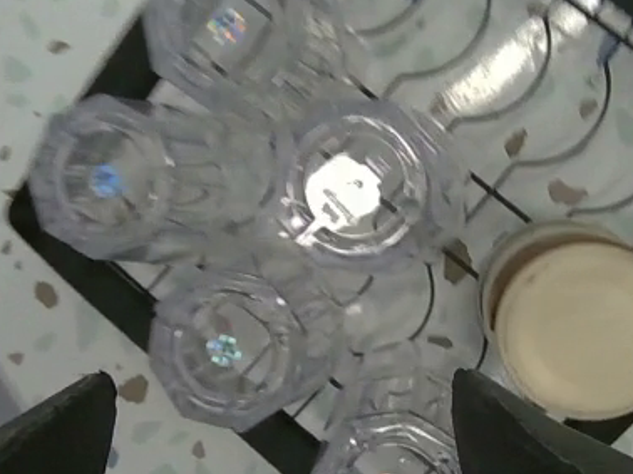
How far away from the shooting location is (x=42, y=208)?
0.905ft

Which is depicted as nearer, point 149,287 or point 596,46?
point 596,46

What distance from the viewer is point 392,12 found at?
34.9 centimetres

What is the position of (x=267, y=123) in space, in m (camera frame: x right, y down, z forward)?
(-0.020, -0.045, 0.265)

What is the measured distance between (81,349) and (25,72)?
17.3 cm

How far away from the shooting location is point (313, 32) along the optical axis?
25.7 centimetres

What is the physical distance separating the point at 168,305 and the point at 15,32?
0.784 ft

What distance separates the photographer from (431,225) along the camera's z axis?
0.790 feet

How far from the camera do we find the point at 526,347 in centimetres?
23.5

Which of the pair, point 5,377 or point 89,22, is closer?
point 89,22

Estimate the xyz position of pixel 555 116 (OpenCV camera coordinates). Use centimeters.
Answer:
(12.1, -6.1, 33.4)

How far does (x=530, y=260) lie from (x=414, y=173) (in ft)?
0.17

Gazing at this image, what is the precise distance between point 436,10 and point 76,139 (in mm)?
193

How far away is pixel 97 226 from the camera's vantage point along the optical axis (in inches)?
10.74

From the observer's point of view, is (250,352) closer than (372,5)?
Yes

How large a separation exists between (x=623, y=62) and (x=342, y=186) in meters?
0.17

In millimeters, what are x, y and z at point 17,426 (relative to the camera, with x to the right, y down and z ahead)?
(-50, 32, 108)

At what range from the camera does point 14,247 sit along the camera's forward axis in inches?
16.19

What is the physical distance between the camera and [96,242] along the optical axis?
0.27 m

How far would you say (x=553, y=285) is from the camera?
0.23 m

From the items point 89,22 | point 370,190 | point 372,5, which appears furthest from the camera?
point 89,22

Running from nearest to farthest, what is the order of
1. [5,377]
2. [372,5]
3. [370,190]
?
[370,190], [372,5], [5,377]
